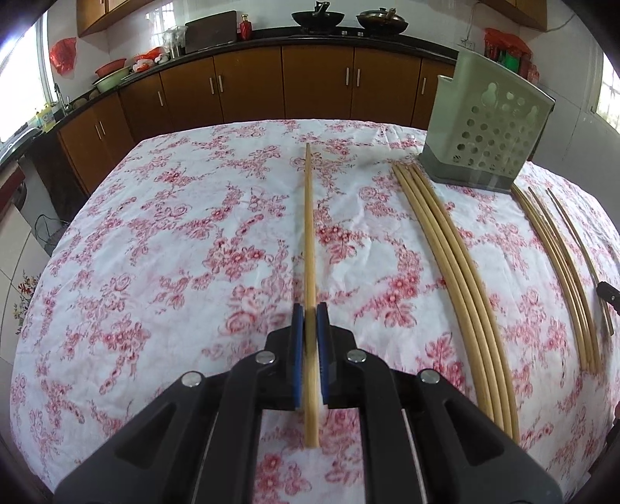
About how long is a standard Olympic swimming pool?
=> 50 metres
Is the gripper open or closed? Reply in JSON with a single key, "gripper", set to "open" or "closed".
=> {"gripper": "closed"}
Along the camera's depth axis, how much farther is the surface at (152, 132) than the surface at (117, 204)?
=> 99.6cm
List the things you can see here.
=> Wooden sticks, a pale green plastic holder, a floral tablecloth, a black gripper, brown cabinets, a dark countertop and two pans.
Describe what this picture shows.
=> A black gripper is over a kitchen table with a floral cloth, with a thin wooden stick between its jaws, more sticks lying to the right, and a plastic holder near the back.
